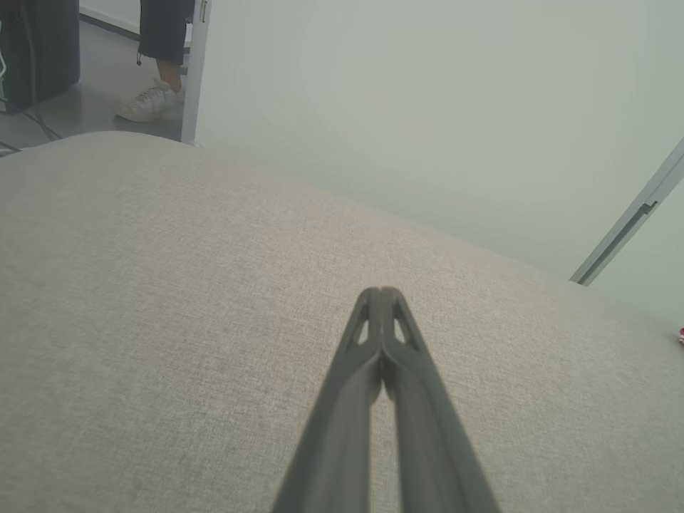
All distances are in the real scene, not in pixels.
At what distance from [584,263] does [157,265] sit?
36.64 inches

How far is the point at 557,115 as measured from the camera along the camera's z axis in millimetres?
663

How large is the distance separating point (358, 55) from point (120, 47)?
2254 millimetres

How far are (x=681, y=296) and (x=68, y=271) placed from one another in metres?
1.249

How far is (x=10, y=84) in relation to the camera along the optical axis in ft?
3.807

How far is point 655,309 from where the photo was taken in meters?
0.854

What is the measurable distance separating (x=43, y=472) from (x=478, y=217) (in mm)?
806

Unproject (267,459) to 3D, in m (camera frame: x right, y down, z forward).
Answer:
(-0.038, 0.105, 0.181)

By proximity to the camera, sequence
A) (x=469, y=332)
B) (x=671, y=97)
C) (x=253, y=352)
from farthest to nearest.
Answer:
1. (x=671, y=97)
2. (x=469, y=332)
3. (x=253, y=352)

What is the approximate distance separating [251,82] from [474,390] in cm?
70.9

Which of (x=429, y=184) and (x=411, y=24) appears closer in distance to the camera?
(x=411, y=24)

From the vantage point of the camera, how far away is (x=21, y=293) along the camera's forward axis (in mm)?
222

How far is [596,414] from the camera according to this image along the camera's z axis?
0.859 feet

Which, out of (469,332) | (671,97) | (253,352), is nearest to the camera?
(253,352)

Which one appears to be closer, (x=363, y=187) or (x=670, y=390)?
(x=670, y=390)

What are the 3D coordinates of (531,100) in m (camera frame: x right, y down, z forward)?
(0.375, -0.311, 0.658)

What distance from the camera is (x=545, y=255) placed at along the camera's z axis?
2.700ft

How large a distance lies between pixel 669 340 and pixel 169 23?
1765 millimetres

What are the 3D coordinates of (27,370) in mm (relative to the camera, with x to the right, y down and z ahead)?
(-158, 57, 188)

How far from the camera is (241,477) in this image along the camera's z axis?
6.77 inches

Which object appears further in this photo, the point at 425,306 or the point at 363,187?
the point at 363,187

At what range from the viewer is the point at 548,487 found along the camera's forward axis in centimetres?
20.3

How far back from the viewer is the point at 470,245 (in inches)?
19.34
